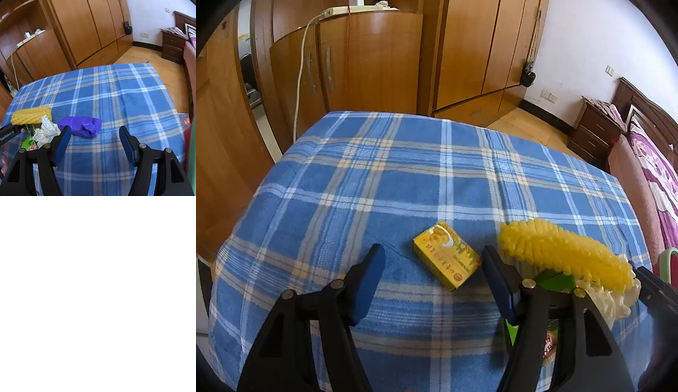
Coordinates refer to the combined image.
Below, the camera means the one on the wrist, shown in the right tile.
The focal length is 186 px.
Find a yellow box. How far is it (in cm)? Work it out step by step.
Position in the image: (447, 255)
Opposite edges: (429, 269), (462, 239)
Size in pixels = √((462 - 429)² + (269 - 239)²) = 45 px
Actual size ≈ 2.9 cm
Distance from the camera = focal length × actual size / size in pixels = 186 × 2.9 / 45 = 12.0 cm
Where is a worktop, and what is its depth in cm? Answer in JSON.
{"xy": [407, 181], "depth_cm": 16.7}
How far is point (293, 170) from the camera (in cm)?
15.8
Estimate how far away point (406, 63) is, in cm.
51.1
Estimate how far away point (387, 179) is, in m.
0.165
